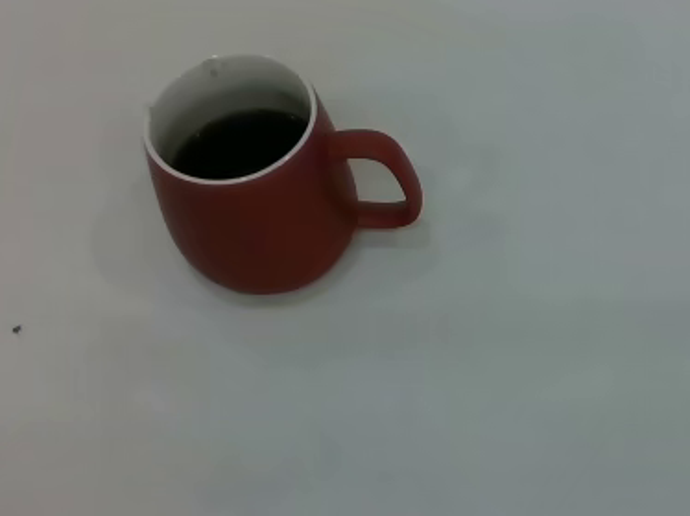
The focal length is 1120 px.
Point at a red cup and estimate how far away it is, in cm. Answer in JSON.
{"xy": [270, 229], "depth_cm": 52.3}
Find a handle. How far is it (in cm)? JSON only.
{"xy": [351, 142], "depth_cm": 53.3}
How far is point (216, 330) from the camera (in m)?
0.560
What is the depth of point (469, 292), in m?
0.570
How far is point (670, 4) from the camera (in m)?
0.671
